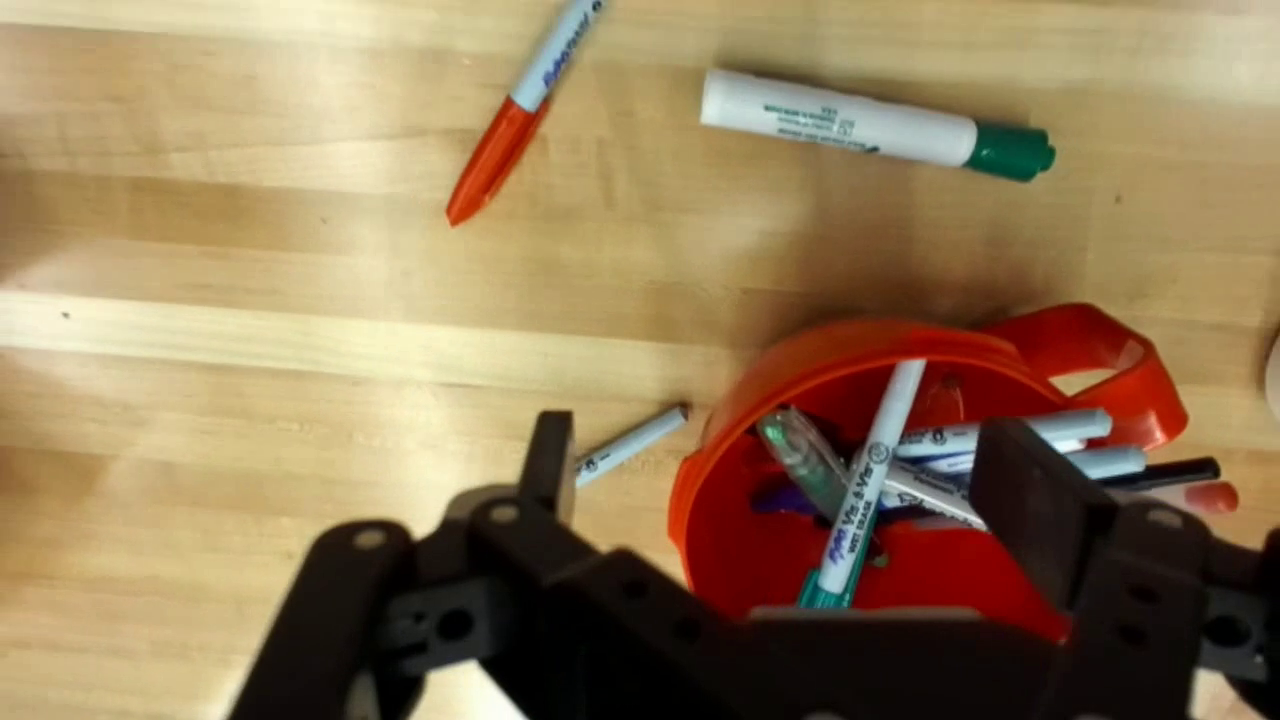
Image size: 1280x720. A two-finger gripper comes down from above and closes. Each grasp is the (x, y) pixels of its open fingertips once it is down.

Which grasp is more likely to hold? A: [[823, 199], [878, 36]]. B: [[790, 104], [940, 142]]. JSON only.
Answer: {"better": "A", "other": "too_narrow"}

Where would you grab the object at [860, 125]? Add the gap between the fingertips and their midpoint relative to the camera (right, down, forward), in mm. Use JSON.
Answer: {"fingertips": [[856, 199], [902, 45]], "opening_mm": 52, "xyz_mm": [83, -82, 257]}

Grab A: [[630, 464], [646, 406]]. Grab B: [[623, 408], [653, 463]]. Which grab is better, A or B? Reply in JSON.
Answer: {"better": "B", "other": "slips"}

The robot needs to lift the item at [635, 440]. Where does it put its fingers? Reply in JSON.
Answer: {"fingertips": [[616, 409], [656, 462]]}

